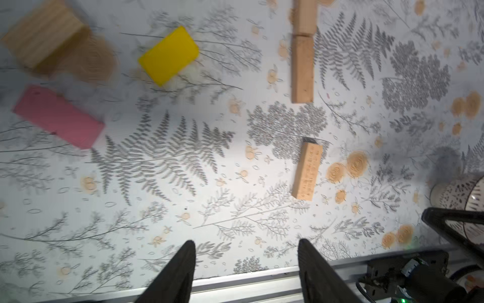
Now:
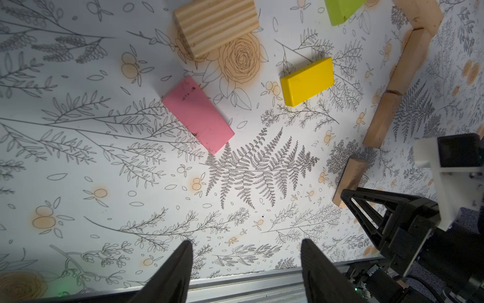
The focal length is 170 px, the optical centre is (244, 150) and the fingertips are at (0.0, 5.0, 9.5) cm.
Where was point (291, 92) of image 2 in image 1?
[150, 70]
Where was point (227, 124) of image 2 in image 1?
[96, 120]
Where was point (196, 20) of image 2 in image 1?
[18, 40]
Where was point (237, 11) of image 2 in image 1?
[55, 20]
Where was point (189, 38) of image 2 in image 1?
[18, 55]
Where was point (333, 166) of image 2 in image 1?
[260, 137]
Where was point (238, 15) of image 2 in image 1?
[57, 22]
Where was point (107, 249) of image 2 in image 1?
[19, 259]
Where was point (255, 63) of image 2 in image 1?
[108, 58]
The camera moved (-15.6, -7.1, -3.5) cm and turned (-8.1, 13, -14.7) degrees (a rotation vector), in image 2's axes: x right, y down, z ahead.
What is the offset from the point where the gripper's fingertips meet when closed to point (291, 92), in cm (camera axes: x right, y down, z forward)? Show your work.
Match in image 1: (150, 70)
Lens distortion: small
Without the rotation = (150, 70) rotated by (8.1, -13, 14.7) degrees = (114, -13)
Parallax in x = 114 - 291 = -177 px
Pixels from centre = 114 - 244 = -130 px
Depth = (focal length · move right - pixels from centre · move ahead) / parallax = (170 · (-15.6) - (-130) · (-3.5)) / (-177) = (-2652 - 455) / (-177) = -3107 / (-177) = 17.6 cm
Right of the camera ≈ 4.9 cm
Down from the camera ≈ -5.6 cm
From the fingertips = (right, down, depth) - fingertips = (4.9, -5.6, 17.6) - (0.0, 5.0, 9.5) = (4.9, -10.6, 8.1) cm
Would closing now pinch that exact spot? no
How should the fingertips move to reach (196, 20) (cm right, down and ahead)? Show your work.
Match in image 1: (18, 40)
Lens distortion: small
Without the rotation = (18, 40) rotated by (8.1, -13, 14.7) degrees = (-135, -175)
Parallax in x = -135 - 196 = -331 px
Pixels from centre = -135 - 244 = -379 px
Depth = (focal length · move right - pixels from centre · move ahead) / parallax = (170 · (-15.6) - (-379) · (-3.5)) / (-331) = (-2652 - 1326.5) / (-331) = -3978.5 / (-331) = 12.0 cm
Right of the camera ≈ -3.4 cm
Down from the camera ≈ -8.6 cm
From the fingertips = (right, down, depth) - fingertips = (-3.4, -8.6, 12.0) - (0.0, 5.0, 9.5) = (-3.4, -13.6, 2.5) cm
Would closing now pinch that exact spot? no
